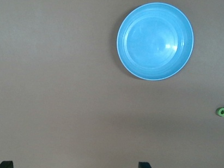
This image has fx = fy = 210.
- For my lab report, what is the width of the blue plate at 154,40 (cm)? Round it. Don't use digits.
- Twenty centimetres
- How far back from the lens is the blue plate at 154,40 (cm)? Round it. Don't use digits.
- Fifty-seven centimetres
